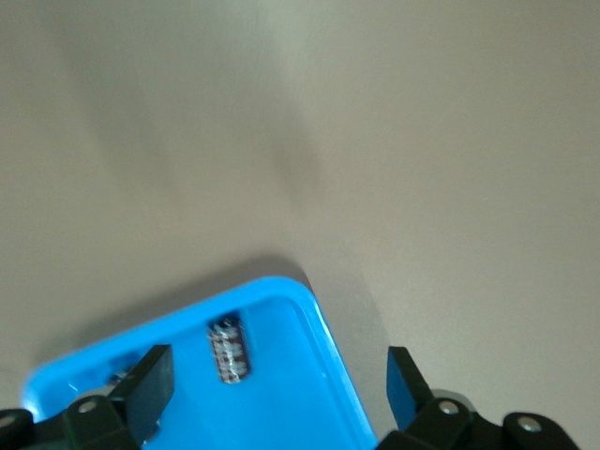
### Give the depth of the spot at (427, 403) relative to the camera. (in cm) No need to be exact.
about 11cm

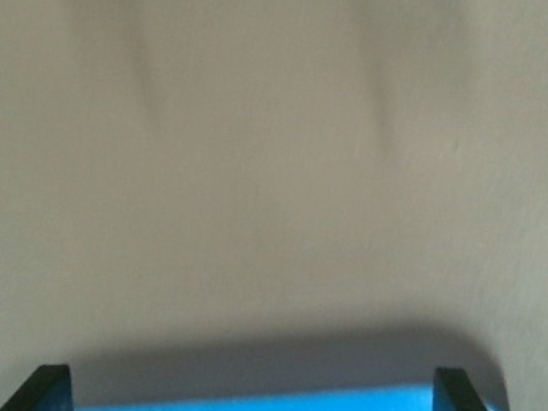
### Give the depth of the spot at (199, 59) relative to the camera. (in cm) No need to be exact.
about 26cm

